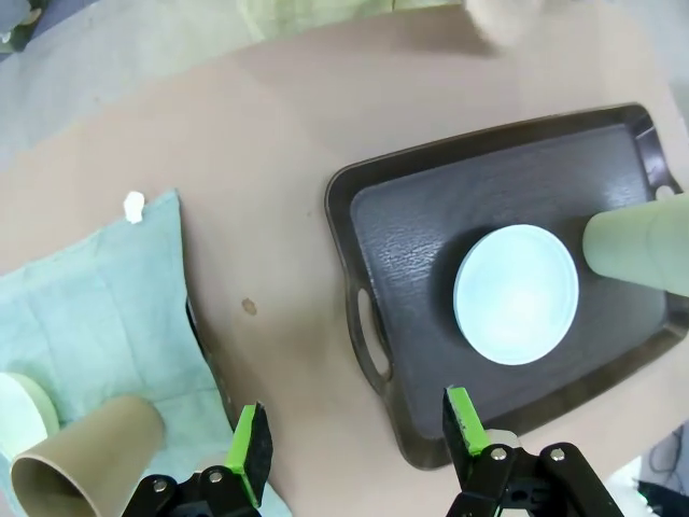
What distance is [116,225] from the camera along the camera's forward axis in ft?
1.004

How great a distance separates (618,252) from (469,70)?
23.1 cm

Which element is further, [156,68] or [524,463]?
[156,68]

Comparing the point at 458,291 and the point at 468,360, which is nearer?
the point at 458,291

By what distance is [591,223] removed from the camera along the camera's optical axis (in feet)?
1.148

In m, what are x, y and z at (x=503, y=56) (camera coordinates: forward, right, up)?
(0.357, 0.179, 0.229)

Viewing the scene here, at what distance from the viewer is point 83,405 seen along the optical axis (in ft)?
1.015

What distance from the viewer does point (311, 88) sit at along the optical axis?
0.331 metres

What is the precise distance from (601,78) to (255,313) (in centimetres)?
49.9

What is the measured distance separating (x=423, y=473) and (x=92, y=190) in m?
0.441

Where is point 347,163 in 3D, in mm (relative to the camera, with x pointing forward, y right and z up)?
(339, 8, 92)

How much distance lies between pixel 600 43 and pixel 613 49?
27mm

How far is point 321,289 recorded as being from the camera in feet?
1.126

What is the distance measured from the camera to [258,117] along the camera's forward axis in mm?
326

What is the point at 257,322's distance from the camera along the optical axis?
339 mm

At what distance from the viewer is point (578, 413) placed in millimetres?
395

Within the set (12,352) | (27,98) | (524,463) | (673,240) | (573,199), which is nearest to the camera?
(524,463)
